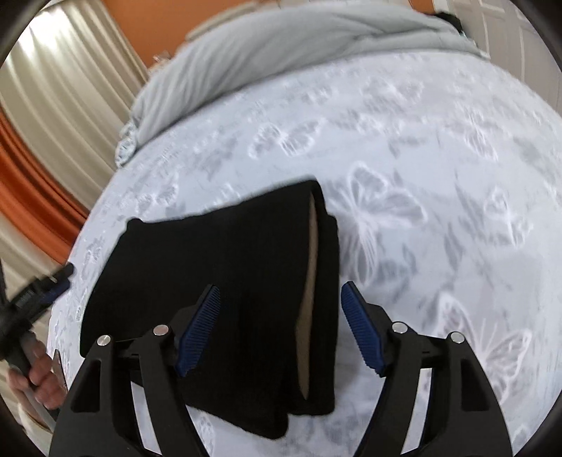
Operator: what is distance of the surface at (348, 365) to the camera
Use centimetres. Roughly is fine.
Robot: Around 13 centimetres.
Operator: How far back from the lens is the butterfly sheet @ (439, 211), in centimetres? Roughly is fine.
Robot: Around 16 centimetres.
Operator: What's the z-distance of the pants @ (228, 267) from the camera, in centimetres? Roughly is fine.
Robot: Around 18 centimetres.
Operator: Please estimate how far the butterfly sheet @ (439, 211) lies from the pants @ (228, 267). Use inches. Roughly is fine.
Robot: Around 8 inches.
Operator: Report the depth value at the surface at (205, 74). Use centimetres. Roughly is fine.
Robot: Around 58 centimetres.
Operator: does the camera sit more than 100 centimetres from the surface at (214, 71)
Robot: No.
